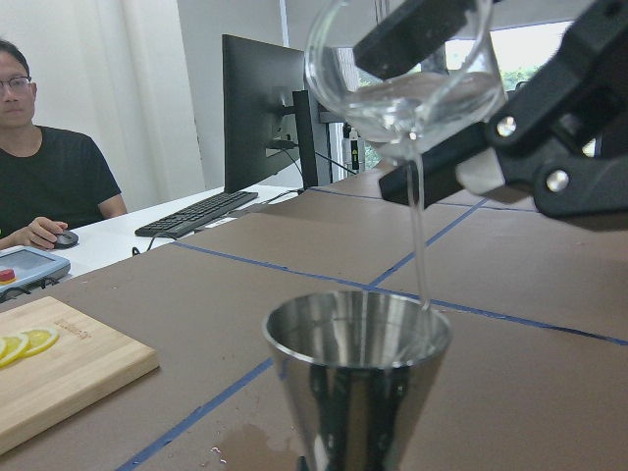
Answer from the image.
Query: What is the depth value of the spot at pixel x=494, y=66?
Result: About 11 cm.
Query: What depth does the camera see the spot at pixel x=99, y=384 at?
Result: Somewhere near 38 cm.
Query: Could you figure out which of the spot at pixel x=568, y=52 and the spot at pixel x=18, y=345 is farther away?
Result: The spot at pixel x=18, y=345 is further.
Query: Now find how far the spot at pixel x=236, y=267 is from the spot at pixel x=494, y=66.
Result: It's about 57 cm.
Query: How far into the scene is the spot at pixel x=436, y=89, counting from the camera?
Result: Close to 12 cm.
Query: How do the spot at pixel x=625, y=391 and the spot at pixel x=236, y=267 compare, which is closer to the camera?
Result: The spot at pixel x=625, y=391.
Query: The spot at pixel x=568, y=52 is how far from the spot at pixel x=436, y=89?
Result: About 3 cm apart.
